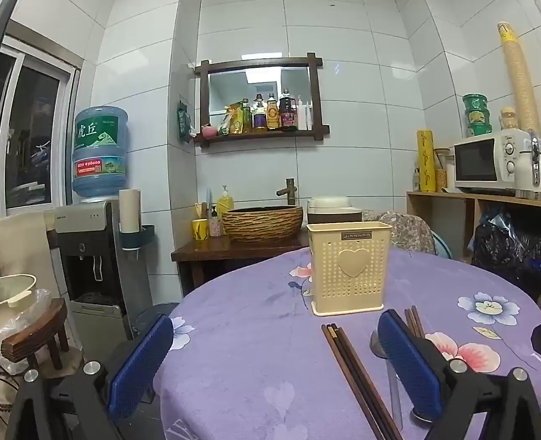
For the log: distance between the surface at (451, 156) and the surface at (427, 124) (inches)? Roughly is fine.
16 inches.
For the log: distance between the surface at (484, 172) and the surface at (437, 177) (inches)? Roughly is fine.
15 inches.
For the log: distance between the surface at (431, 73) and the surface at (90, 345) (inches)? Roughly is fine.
95 inches.
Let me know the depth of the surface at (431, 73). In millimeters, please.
1193 millimeters.
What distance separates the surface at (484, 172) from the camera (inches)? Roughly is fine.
32 inches.
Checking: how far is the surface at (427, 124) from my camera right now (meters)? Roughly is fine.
1.37 meters.
